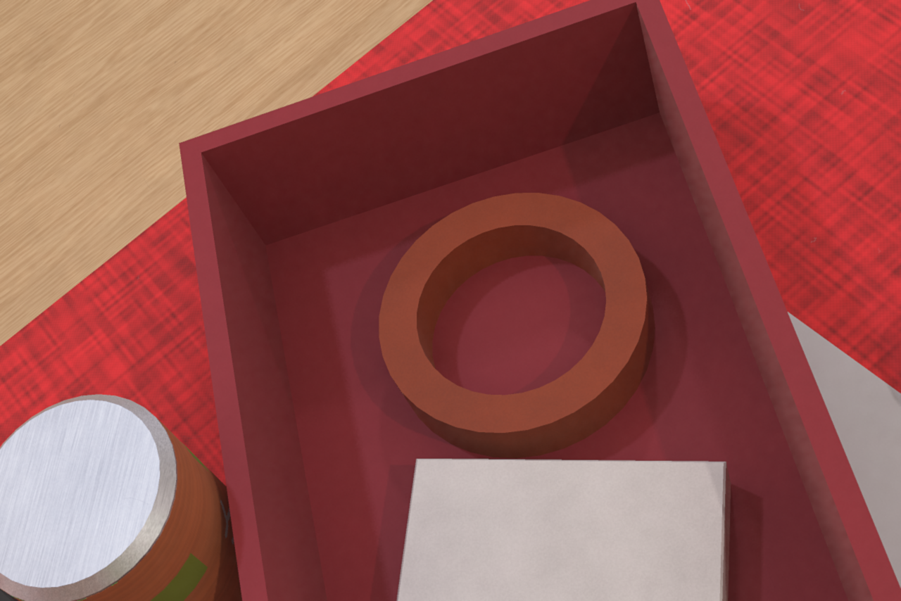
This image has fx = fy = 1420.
Query: What's the distance to the point at (651, 81) from the camera position?
A) 1.063 metres
B) 1.904 metres
C) 0.594 metres
D) 3.408 metres
Result: C
Query: Depth reading at the point at (401, 199)?
A) 0.624 metres
B) 0.353 metres
C) 1.106 metres
D) 1.959 metres
Result: A
Query: What distance separates the point at (110, 191) from the camera?
A) 1.586 metres
B) 0.849 metres
Result: A
Query: Which is farther away in this picture, the point at (561, 1) or the point at (324, 459)?
A) the point at (324, 459)
B) the point at (561, 1)
Result: B
